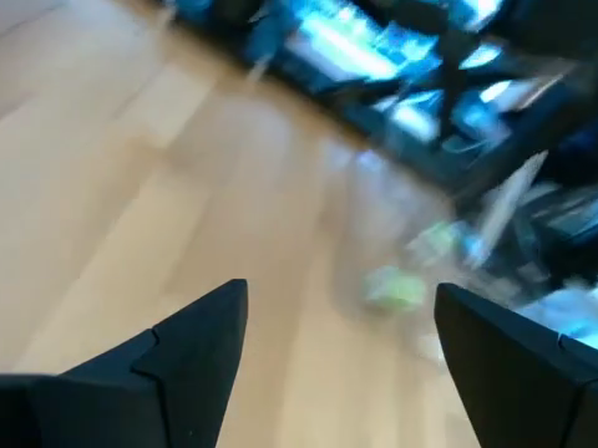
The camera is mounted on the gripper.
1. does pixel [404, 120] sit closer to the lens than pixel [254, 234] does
no
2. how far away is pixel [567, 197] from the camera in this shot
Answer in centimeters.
53.7 cm
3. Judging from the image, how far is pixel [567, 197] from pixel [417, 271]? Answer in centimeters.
28.8 cm
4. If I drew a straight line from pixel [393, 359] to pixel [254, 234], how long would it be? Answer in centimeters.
14.9 cm
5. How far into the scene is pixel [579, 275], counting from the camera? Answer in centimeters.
61.3 cm
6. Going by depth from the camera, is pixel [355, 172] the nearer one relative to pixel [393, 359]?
no
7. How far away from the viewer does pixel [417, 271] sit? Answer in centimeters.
40.7 cm
